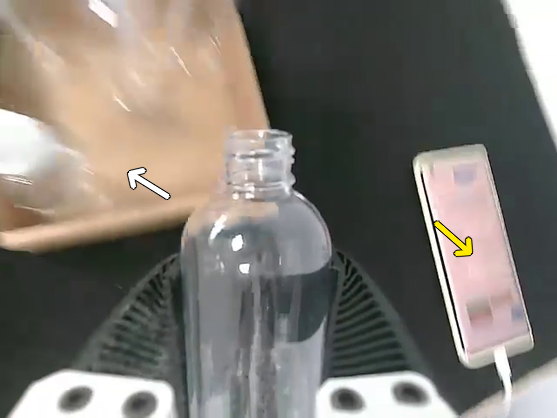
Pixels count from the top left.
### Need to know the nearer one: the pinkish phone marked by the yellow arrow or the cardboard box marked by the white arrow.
cardboard box

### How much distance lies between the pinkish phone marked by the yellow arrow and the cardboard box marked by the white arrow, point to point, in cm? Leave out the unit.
27.3

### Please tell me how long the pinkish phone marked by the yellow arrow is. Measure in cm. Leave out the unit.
16.7

